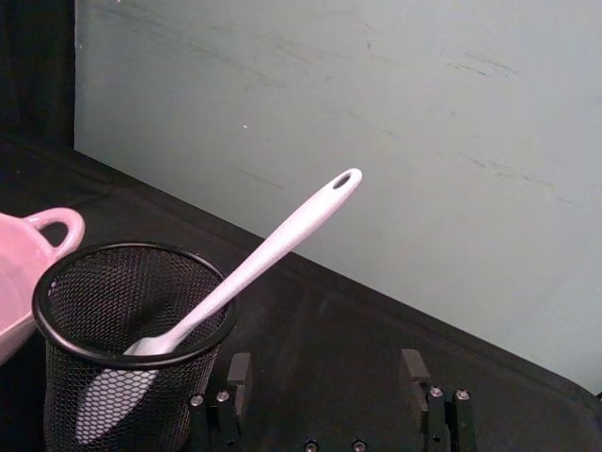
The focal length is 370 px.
Question: I need the length of the handle near (329, 198). [cm] Round it. Just the number.
Answer: 13

